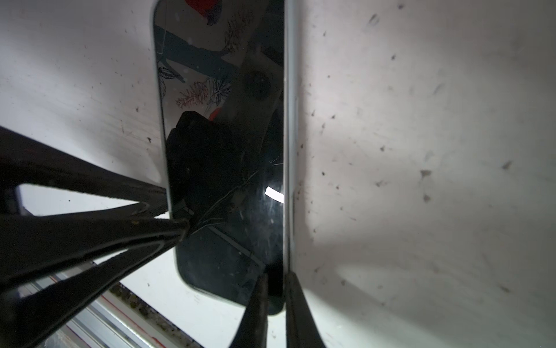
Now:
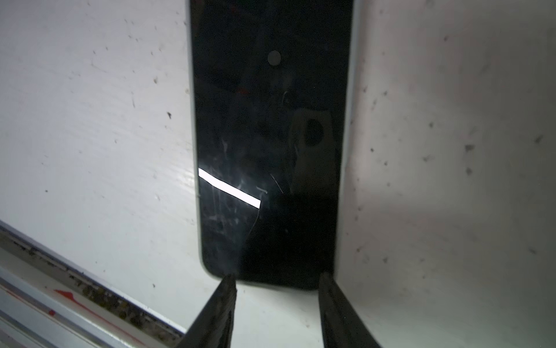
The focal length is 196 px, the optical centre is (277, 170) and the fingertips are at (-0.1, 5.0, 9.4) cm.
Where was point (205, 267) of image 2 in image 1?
[181, 275]
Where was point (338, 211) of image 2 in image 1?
[289, 233]
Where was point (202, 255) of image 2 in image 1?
[177, 264]
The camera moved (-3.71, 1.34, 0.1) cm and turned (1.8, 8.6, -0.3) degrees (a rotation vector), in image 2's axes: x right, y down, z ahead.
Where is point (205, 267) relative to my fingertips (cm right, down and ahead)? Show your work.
Same point in image 1: (181, 275)
Lens distortion: small
With the camera's turn undone = (181, 275) rotated by (-1.8, -8.6, 0.3) degrees = (138, 293)
Parallax in x = 138 - 205 = -67 px
Pixels from centre = 138 - 277 = -139 px
Depth = (focal length * move right - pixels from centre * move ahead) / parallax = (196 * (-3.71) - (-139) * 0.1) / (-67) = (-727.16 - (-13.9)) / (-67) = -713.26 / (-67) = 10.6 cm
Right of the camera ≈ -3.9 cm
Down from the camera ≈ 4.9 cm
Offset = (right, down, depth) - fingertips = (-3.9, 4.9, 10.6) - (-0.1, 5.0, 9.4) = (-3.8, -0.1, 1.2) cm
Is that point where the fingertips would close? maybe
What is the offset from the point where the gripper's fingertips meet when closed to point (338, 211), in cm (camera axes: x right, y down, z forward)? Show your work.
Same point in image 1: (289, 233)
Lens distortion: small
With the camera's turn undone = (289, 233) rotated by (-1.8, -8.6, 0.3) degrees = (259, 240)
Parallax in x = 259 - 338 = -79 px
Pixels from centre = 259 - 277 = -18 px
Depth = (focal length * move right - pixels from centre * move ahead) / parallax = (196 * (-3.71) - (-18) * 0.1) / (-79) = (-727.16 - (-1.8)) / (-79) = -725.36 / (-79) = 9.2 cm
Right of the camera = (x - centre x) * depth / focal length = (338 - 277) * 9.2 / 196 = 2.9 cm
Down from the camera = (y - centre y) * depth / focal length = (211 - 170) * 9.2 / 196 = 1.9 cm
Offset = (right, down, depth) - fingertips = (2.9, 1.9, 9.2) - (-0.1, 5.0, 9.4) = (3.0, -3.1, -0.2) cm
Is that point where the fingertips would close? no
